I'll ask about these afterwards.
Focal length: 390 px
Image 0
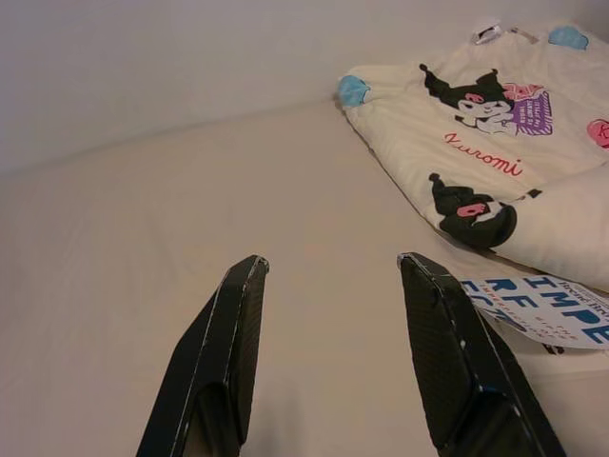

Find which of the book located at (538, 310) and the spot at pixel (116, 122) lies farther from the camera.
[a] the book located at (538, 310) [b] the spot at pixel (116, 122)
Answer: [b] the spot at pixel (116, 122)
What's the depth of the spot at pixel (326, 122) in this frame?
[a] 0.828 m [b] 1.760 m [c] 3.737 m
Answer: [a] 0.828 m
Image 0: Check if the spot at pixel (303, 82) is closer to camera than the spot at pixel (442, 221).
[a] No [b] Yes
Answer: [a] No
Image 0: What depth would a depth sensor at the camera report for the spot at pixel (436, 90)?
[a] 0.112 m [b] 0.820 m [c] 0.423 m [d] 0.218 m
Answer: [b] 0.820 m
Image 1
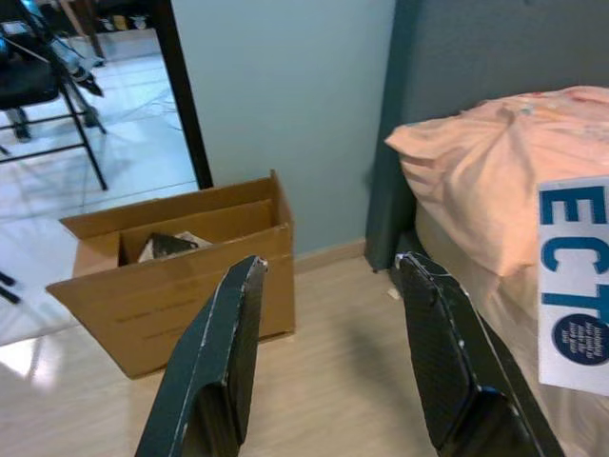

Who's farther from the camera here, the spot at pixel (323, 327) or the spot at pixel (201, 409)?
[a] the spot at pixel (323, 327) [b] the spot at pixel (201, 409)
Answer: [a] the spot at pixel (323, 327)
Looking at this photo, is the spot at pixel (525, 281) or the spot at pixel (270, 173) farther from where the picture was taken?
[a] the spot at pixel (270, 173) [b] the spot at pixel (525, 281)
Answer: [a] the spot at pixel (270, 173)
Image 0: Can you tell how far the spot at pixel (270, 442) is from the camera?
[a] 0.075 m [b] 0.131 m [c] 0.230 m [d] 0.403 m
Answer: [d] 0.403 m
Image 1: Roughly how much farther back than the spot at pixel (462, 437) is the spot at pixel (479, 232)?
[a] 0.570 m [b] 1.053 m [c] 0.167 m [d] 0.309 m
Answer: [a] 0.570 m
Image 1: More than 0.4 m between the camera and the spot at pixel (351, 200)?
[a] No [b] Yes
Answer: [b] Yes
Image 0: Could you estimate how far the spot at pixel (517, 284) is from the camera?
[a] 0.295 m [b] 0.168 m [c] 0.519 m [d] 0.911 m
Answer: [c] 0.519 m
